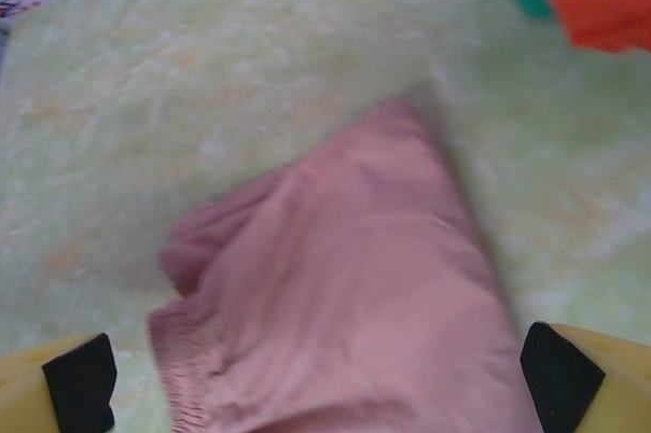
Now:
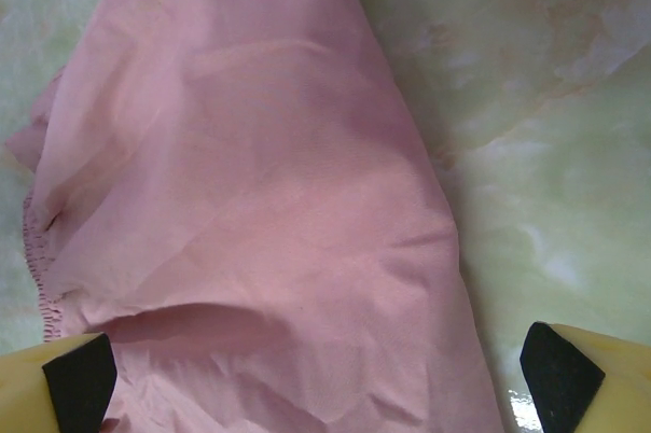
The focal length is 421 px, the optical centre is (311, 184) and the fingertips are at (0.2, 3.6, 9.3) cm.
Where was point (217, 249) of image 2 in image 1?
[352, 354]
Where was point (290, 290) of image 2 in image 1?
[407, 385]
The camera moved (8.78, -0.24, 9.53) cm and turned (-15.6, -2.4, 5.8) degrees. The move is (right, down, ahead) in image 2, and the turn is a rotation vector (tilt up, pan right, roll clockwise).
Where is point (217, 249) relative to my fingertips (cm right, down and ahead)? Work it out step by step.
Same point in image 1: (352, 354)
Lens distortion: small
With the camera's turn undone = (352, 354) rotated by (15.6, 2.4, -5.8) degrees = (377, 226)
Parallax in x = 377 − 217 = 160 px
Pixels from centre = 377 − 311 = 66 px
Depth = (focal length × move right − pixels from centre × move ahead) ÷ parallax = (421 × 8.78 − 66 × 9.53) ÷ 160 = (3696.38 − 628.98) ÷ 160 = 3067.4 ÷ 160 = 19.2 cm
Right of the camera = (x − centre x) × depth ÷ focal length = (217 − 311) × 19.2 ÷ 421 = -4.3 cm
Down from the camera = (y − centre y) × depth ÷ focal length = (249 − 184) × 19.2 ÷ 421 = 3.0 cm
Offset = (right, down, depth) − fingertips = (-4.3, 3.0, 19.2) − (0.2, 3.6, 9.3) = (-4.5, -0.6, 9.9) cm
Between the fingers? no
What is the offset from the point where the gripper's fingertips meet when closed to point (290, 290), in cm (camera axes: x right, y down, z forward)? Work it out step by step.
Same point in image 1: (407, 385)
Lens distortion: small
With the camera's turn undone = (407, 385) rotated by (15.6, 2.4, -5.8) degrees = (430, 249)
Parallax in x = 430 − 290 = 140 px
Pixels from centre = 430 − 311 = 119 px
Depth = (focal length × move right − pixels from centre × move ahead) ÷ parallax = (421 × 8.78 − 119 × 9.53) ÷ 140 = (3696.38 − 1134.07) ÷ 140 = 2562.31 ÷ 140 = 18.3 cm
Right of the camera = (x − centre x) × depth ÷ focal length = (290 − 311) × 18.3 ÷ 421 = -0.9 cm
Down from the camera = (y − centre y) × depth ÷ focal length = (290 − 184) × 18.3 ÷ 421 = 4.6 cm
Offset = (right, down, depth) − fingertips = (-0.9, 4.6, 18.3) − (0.2, 3.6, 9.3) = (-1.1, 1.0, 9.0) cm
Between the fingers? no
